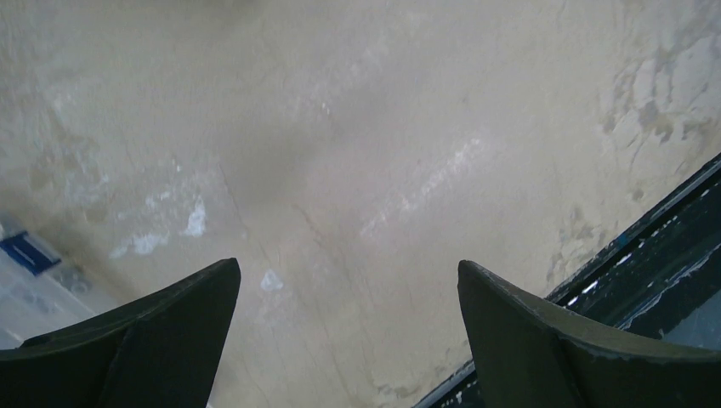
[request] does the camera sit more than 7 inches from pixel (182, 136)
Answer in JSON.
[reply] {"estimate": true}
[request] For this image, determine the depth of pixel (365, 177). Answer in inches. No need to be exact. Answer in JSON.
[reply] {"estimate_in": 11}
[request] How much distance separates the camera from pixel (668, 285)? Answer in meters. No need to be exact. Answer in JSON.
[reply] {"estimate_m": 0.38}
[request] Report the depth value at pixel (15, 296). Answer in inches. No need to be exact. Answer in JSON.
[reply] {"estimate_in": 9}
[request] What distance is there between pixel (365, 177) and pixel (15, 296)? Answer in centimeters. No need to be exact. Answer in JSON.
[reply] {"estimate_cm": 25}
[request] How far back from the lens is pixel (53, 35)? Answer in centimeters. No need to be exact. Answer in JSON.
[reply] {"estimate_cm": 22}
